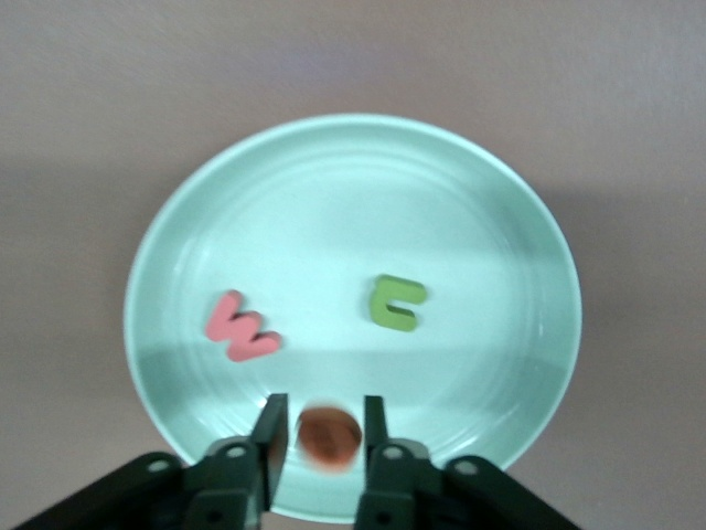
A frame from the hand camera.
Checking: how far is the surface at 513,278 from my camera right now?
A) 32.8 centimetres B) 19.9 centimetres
B) 19.9 centimetres
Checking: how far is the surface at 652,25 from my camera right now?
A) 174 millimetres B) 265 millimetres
A) 174 millimetres
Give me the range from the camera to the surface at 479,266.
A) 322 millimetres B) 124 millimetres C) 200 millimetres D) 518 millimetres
C) 200 millimetres
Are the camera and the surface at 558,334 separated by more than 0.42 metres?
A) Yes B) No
B) No
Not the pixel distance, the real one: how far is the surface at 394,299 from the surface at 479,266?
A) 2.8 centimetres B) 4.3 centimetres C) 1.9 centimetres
B) 4.3 centimetres
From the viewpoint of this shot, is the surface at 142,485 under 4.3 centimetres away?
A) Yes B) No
B) No
